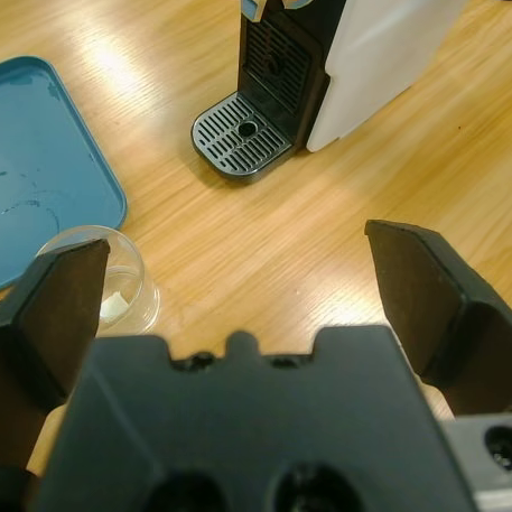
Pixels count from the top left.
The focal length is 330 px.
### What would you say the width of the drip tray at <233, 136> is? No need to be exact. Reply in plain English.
Width-wise, the drip tray at <233, 136> comes in at 8 cm.

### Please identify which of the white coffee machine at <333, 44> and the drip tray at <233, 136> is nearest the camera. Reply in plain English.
In this photo, of the white coffee machine at <333, 44> and the drip tray at <233, 136>, the one closer to the camera is the white coffee machine.

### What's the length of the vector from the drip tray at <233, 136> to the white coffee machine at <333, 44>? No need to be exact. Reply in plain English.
Between the drip tray at <233, 136> and the white coffee machine at <333, 44>, the distance is 12 cm.

